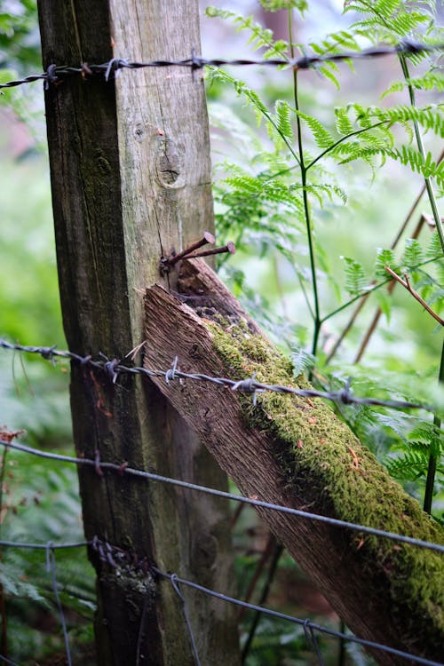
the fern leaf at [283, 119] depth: 60.6 cm
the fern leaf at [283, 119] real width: 1.2 cm
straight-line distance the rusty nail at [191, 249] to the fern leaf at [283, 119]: 14.1 cm
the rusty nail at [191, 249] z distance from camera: 60.8 cm
